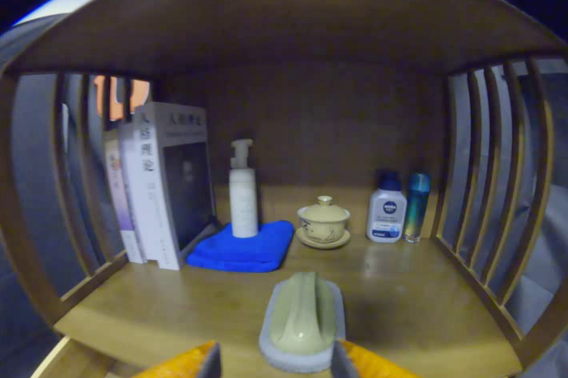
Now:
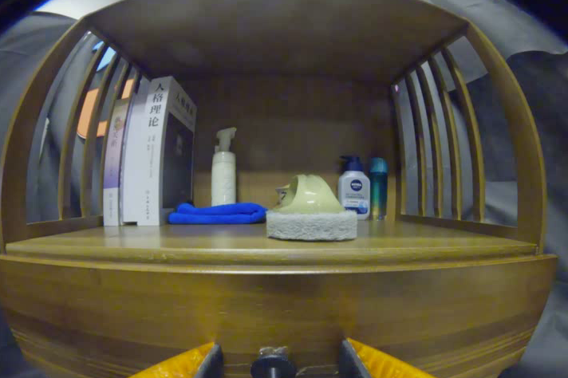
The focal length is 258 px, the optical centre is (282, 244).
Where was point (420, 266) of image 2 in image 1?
out of view
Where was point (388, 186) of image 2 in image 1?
[429, 203]
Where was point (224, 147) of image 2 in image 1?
[241, 162]
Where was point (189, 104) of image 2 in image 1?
[193, 114]
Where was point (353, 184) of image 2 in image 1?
[387, 206]
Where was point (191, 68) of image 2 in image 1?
[190, 63]
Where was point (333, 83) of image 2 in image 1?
[373, 70]
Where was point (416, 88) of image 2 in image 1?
[482, 97]
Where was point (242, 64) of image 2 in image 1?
[251, 54]
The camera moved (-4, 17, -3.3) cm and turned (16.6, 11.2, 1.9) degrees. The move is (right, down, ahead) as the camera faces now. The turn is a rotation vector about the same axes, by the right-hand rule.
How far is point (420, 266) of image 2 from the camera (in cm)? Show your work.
Same point in image 1: out of view, so can't triangulate
Depth by eye ≈ 14.3 cm
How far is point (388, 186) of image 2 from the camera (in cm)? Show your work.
Same point in image 1: (429, 203)
Lens distortion: too large to triangulate
Depth by eye ≈ 48.2 cm
